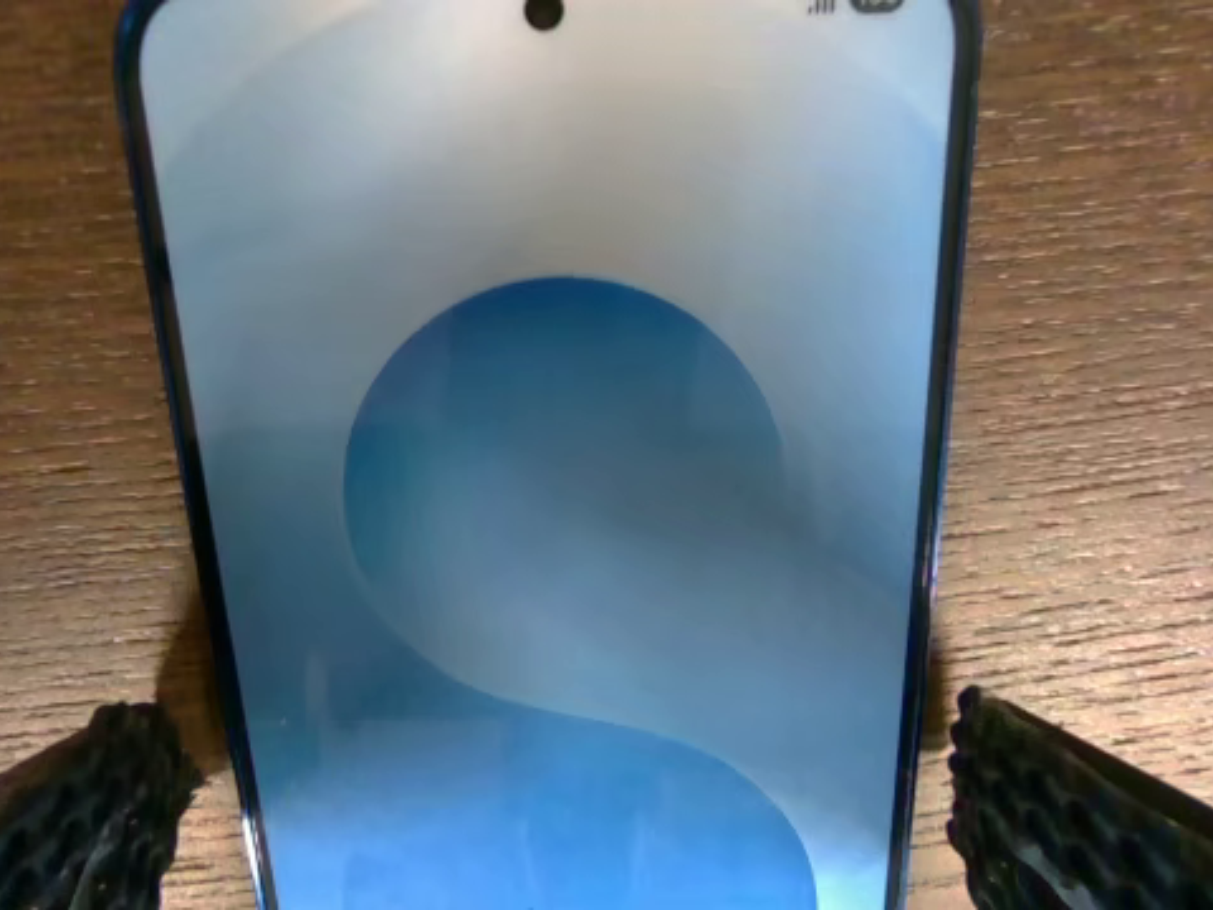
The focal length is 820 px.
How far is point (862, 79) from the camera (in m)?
0.077
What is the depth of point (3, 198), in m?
0.082
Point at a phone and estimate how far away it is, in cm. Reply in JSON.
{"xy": [554, 228], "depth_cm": 8.0}
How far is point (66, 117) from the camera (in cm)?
8.0
